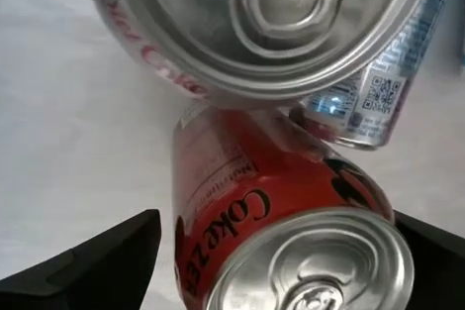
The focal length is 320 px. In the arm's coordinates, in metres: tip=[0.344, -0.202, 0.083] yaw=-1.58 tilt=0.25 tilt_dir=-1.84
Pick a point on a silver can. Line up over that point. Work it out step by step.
Silver can: at (316, 280)
Spot straight below the gripper: (265, 222)
Error right in the picture ≈ -0.001 m
Error up in the picture ≈ 0.009 m (measured parallel to the ground, though from here the point appears below the landing spot)
Picture right, in the arm's axes = (cos(yaw), sin(yaw)) = (cos(-1.58), sin(-1.58)) = (-0.009, -1.000)
Picture up, in the arm's axes = (-sin(yaw), cos(yaw)) = (1.000, -0.009)
Move = error right × picture right + error up × picture up = -0.001 × (-0.009, -1.000) + 0.009 × (1.000, -0.009) = (0.009, 0.001) m
Goal = tip + move = (0.344, -0.202) + (0.009, 0.001) = (0.353, -0.201) m
Distance to move = √(0.009² + 0.001²) = 0.009 m
Lined up to begin with (within 0.02 m)? 0.009 < 0.02, so yes
